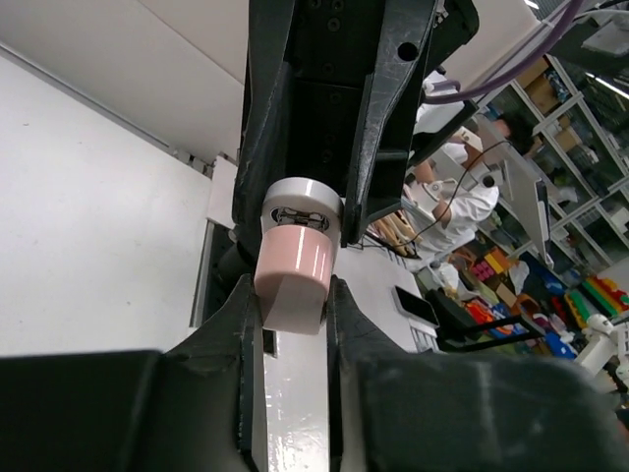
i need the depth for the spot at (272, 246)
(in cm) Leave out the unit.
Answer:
11.3
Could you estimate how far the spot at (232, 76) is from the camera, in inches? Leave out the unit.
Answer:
26.3
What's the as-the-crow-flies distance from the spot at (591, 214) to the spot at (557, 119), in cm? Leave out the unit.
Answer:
117.4
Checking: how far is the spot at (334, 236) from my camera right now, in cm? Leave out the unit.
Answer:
12.1
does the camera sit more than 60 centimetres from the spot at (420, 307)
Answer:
Yes.
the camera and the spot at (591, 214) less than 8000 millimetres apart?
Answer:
Yes.
